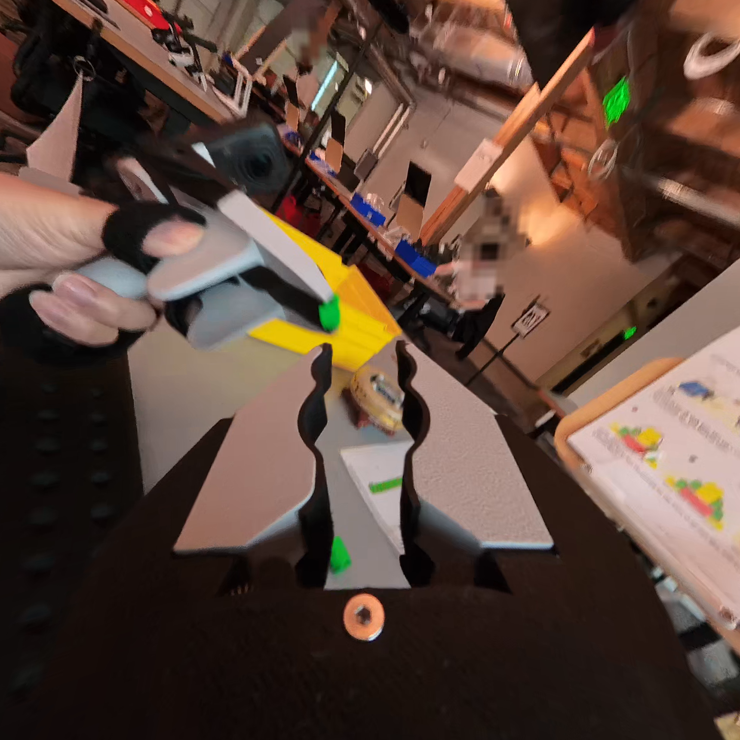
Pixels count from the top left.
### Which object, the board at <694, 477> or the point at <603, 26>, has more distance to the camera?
the point at <603, 26>

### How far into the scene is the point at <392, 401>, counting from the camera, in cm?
45.0 cm

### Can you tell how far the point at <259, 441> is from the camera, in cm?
8.6 cm

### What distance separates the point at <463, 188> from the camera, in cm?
345.7 cm

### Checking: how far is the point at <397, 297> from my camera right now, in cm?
416.9 cm

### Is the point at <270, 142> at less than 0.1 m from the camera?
no

